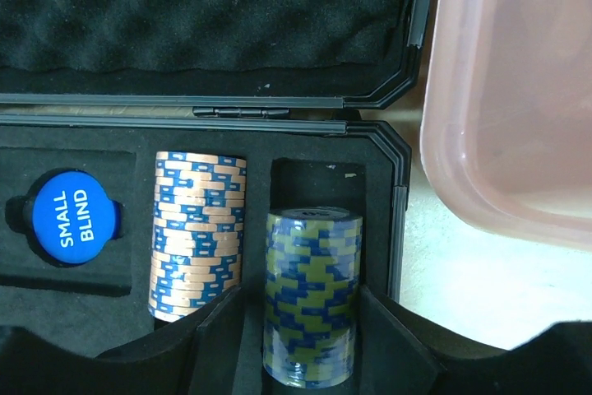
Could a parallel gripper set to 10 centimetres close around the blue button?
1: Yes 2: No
1
